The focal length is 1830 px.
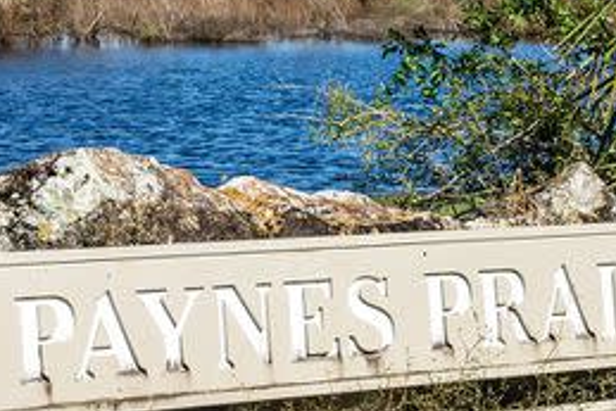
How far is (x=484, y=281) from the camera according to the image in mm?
4978

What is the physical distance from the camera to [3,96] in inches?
1310

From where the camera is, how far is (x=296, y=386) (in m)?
4.73

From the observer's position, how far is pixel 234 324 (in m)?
4.67

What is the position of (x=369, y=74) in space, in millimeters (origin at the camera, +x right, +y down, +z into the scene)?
(1122, -2366, 33295)

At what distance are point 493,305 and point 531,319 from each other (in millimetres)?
117

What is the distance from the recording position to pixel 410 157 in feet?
30.6

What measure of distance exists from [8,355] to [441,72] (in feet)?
17.3

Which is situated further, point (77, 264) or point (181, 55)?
point (181, 55)

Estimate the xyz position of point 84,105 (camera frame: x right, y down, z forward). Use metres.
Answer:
(-3.85, -1.72, 31.84)

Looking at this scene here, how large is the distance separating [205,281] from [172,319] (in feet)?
0.43

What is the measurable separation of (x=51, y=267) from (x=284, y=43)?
40.6 m

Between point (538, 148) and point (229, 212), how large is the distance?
129 inches

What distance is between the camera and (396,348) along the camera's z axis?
15.9 feet

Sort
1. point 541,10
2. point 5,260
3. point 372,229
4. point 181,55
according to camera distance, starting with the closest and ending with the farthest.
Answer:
point 5,260 < point 372,229 < point 541,10 < point 181,55

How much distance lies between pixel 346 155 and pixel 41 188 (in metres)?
17.4

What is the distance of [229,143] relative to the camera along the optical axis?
25.6 metres

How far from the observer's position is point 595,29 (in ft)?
28.0

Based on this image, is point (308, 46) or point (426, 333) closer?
point (426, 333)

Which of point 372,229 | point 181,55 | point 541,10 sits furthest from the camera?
point 181,55

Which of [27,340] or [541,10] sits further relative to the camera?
[541,10]

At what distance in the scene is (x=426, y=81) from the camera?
31.6 ft

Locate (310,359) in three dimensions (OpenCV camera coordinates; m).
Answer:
(0.01, 0.40, 4.75)
